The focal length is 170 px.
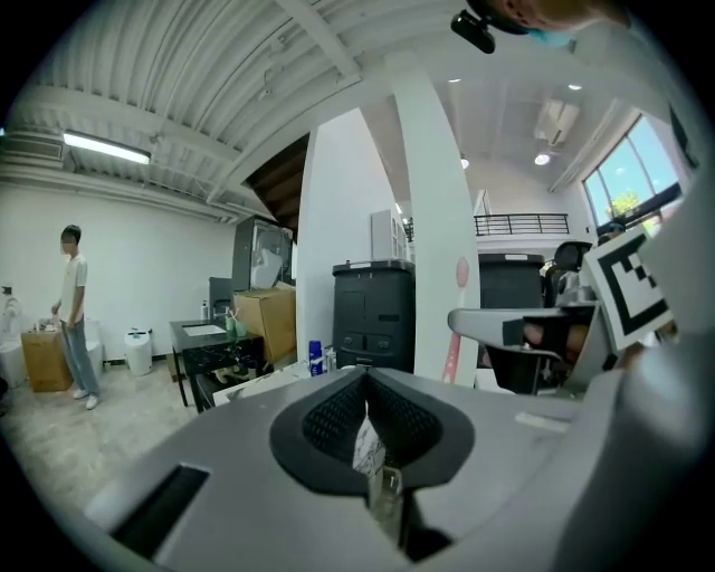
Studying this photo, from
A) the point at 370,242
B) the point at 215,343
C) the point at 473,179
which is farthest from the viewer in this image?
the point at 473,179

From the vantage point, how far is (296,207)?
2215 millimetres

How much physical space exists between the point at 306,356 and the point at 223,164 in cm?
265.0

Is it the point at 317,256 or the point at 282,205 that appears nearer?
the point at 317,256

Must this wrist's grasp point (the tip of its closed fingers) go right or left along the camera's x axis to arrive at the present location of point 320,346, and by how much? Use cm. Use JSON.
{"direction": "left", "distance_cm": 17.5}

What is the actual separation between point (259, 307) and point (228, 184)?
214.3 cm

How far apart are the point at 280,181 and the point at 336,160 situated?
1051 millimetres

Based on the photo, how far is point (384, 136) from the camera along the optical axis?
139.86 inches

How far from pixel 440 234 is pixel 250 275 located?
175.3 centimetres

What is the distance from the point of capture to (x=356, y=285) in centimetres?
102.5

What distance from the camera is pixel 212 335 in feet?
2.933

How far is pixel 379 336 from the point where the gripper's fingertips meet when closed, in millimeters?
879

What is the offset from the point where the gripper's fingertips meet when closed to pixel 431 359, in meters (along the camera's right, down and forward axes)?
(0.240, 0.208, 0.424)

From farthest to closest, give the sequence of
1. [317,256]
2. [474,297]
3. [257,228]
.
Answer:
[257,228] → [317,256] → [474,297]

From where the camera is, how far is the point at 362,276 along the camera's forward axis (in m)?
1.015

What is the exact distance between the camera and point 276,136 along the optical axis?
1.246m

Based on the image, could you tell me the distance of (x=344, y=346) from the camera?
1032mm

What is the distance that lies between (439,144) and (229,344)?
1.448 metres

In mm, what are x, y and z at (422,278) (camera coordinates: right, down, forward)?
(215, -19, 562)

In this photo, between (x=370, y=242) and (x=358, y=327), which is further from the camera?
(x=370, y=242)

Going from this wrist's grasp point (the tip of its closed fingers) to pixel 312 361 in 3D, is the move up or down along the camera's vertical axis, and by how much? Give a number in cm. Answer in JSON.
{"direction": "down", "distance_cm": 26.5}

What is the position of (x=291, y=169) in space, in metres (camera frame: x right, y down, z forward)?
(-0.867, -1.440, 1.788)

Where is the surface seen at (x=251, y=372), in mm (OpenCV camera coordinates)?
(-1014, 829, 1316)

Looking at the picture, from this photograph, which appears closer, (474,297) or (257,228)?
(474,297)

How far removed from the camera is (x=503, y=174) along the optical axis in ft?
13.696

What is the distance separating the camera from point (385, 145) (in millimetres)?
3860

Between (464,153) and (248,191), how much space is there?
586.7 centimetres
